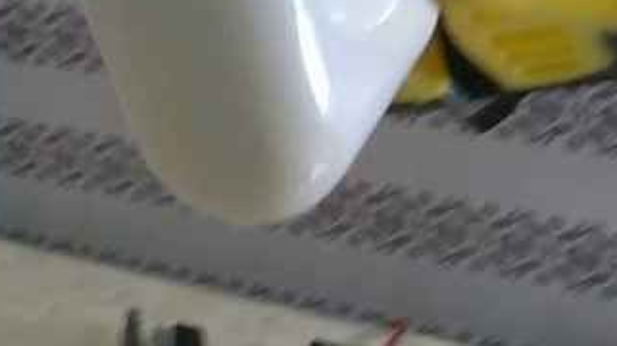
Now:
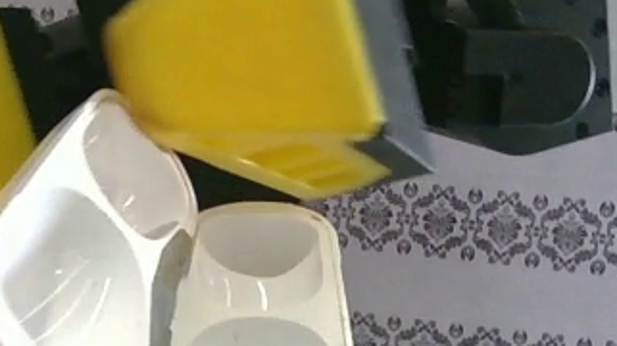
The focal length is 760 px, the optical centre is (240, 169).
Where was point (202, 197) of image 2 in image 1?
hidden
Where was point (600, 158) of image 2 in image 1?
out of view
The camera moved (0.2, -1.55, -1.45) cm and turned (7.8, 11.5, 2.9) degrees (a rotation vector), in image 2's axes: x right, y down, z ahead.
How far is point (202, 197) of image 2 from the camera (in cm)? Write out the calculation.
Match in image 1: hidden, so can't triangulate
Depth by eye ≈ 18.2 cm
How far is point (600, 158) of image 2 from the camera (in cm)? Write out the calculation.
Match in image 1: out of view, so can't triangulate
Depth by eye ≈ 68.1 cm
